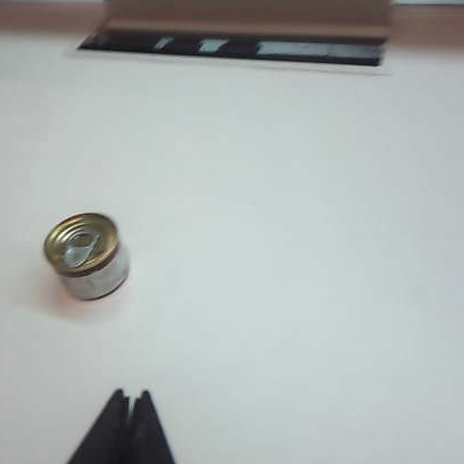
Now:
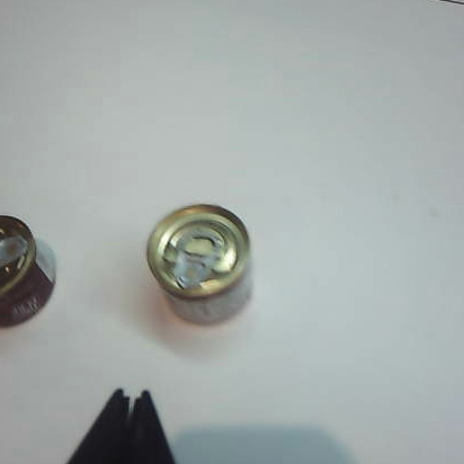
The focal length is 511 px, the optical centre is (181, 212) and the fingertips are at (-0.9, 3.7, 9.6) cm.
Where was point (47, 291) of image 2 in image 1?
out of view
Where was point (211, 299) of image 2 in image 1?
[92, 272]
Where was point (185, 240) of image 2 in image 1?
[72, 238]
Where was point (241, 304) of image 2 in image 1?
[121, 280]
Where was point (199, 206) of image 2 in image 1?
[82, 215]
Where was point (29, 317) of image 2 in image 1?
out of view
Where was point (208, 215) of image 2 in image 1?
[89, 220]
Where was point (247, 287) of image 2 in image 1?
[123, 266]
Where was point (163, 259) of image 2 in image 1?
[57, 254]
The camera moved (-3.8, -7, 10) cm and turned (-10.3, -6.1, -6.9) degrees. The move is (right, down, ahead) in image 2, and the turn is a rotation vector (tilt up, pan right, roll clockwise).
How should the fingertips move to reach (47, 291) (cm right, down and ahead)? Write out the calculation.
Same point in image 1: out of view, so can't triangulate
Depth ≈ 30.4 cm
Right of the camera = (x - centre x) × depth / focal length = (47 - 181) × 30.4 / 511 = -8.0 cm
Down from the camera = (y - centre y) × depth / focal length = (291 - 212) × 30.4 / 511 = 4.7 cm
Offset = (right, down, depth) - fingertips = (-8.0, 4.7, 30.4) - (-0.9, 3.7, 9.6) = (-7.1, 1.0, 20.8) cm
If I closed now, would that point be between the fingertips? no
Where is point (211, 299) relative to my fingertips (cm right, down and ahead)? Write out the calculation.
Same point in image 1: (92, 272)
Lens distortion: small
With the camera's turn undone = (92, 272) rotated by (10.3, 6.1, 6.9) degrees = (147, 172)
Disparity in y = 172 - 299 = -127 px
Pixels from centre = 172 - 212 = -40 px
Depth = (focal length × move down - pixels from centre × move ahead) / disparity = (511 × (-7) - (-40) × 10) / (-127) = (-3577 - (-400)) / (-127) = -3177 / (-127) = 25.0 cm
Right of the camera = (x - centre x) × depth / focal length = (211 - 181) × 25.0 / 511 = 1.5 cm
Down from the camera = (y - centre y) × depth / focal length = (299 - 212) × 25.0 / 511 = 4.3 cm
Offset = (right, down, depth) - fingertips = (1.5, 4.3, 25.0) - (-0.9, 3.7, 9.6) = (2.4, 0.6, 15.4) cm
If I closed now, would that point be between the fingertips? no
